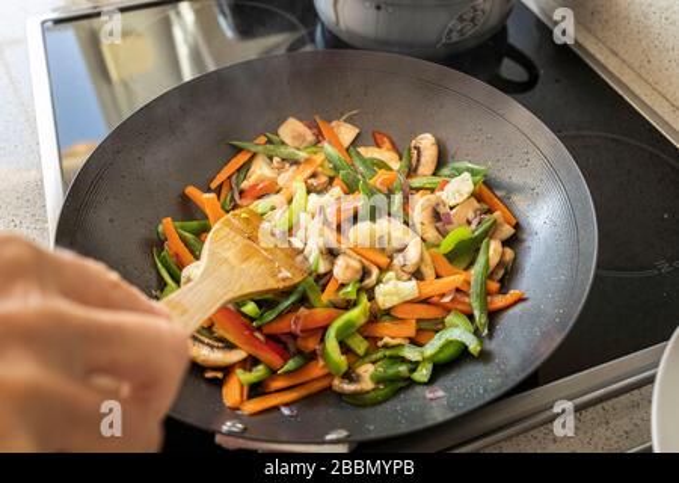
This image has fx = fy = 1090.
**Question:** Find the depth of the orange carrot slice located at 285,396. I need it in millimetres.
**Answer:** I'd estimate 639 millimetres.

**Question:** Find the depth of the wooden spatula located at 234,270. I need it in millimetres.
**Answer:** I'd estimate 646 millimetres.

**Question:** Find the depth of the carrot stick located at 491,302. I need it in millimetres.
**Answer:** I'd estimate 672 millimetres.

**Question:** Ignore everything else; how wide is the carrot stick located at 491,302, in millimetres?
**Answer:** Best guess: 8 millimetres.

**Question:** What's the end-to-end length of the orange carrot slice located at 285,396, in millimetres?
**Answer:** Looks like 56 millimetres.

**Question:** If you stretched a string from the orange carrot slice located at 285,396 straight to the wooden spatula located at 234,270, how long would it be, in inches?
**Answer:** The distance is about 3.1 inches.

